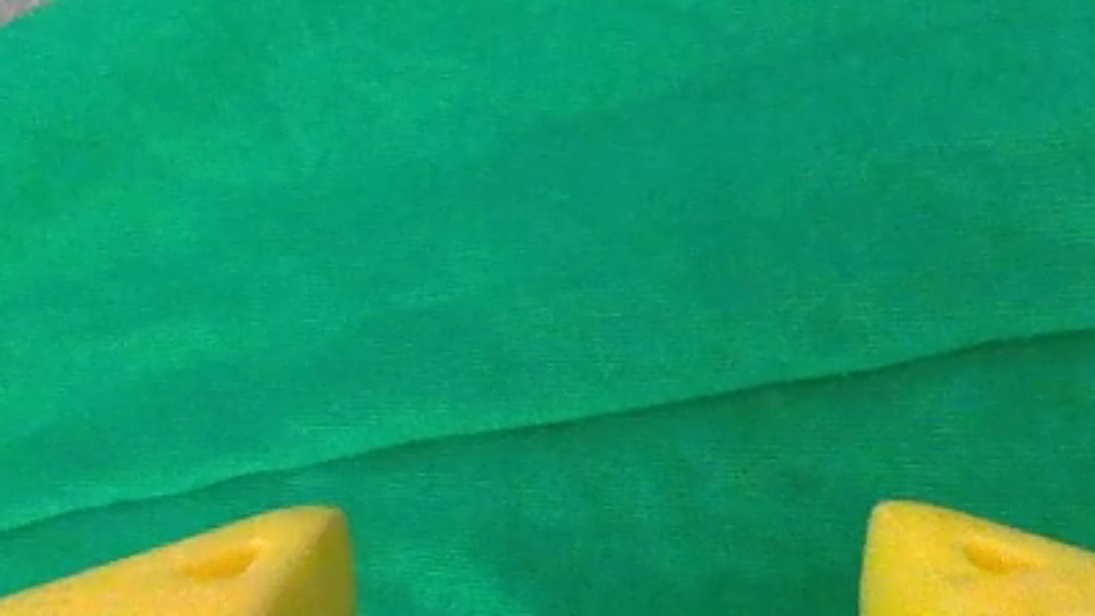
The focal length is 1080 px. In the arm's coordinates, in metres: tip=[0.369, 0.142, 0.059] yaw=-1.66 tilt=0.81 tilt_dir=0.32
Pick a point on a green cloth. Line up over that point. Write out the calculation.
Green cloth: at (925, 89)
Spot straight below the gripper: (729, 527)
Error right in the picture ≈ 0.027 m
Error up in the picture ≈ 0.051 m
Picture right, in the arm's axes = (cos(yaw), sin(yaw)) = (cos(-1.66), sin(-1.66)) = (-0.089, -0.996)
Picture up, in the arm's axes = (-sin(yaw), cos(yaw)) = (0.996, -0.089)
Move = error right × picture right + error up × picture up = 0.027 × (-0.089, -0.996) + 0.051 × (0.996, -0.089) = (0.048, -0.031) m
New position = tip + move = (0.369, 0.142) + (0.048, -0.031) = (0.417, 0.111) m
Distance to move = √(0.048² + (-0.031)²) = 0.057 m
Lined up already (within 0.02 m)? 0.057 ≥ 0.02, so no
